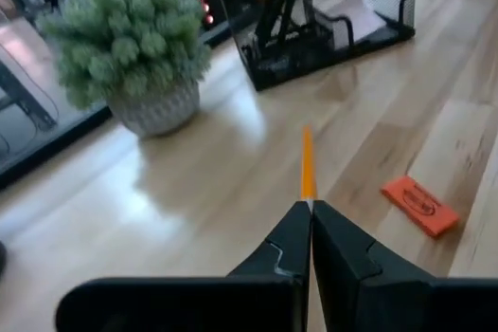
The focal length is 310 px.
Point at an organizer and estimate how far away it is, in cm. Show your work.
Location: (314, 28)
Endpoints: (235, 40), (405, 40)
Size in the image = 405 - 235 = 170 px
Physical size: about 20.9 cm
Distance from the camera = focal length * physical size / size in the image = 310 * 20.9 / 170 = 38.1 cm
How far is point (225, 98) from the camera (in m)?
0.370
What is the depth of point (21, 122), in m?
2.428
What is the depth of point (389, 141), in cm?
25.2
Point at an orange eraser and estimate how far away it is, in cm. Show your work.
Location: (430, 213)
Endpoints: (393, 181), (447, 228)
Size in the image = sqrt((447 - 393)^2 + (228 - 181)^2) = 72 px
Physical size: about 4.5 cm
Distance from the camera = focal length * physical size / size in the image = 310 * 4.5 / 72 = 19.4 cm
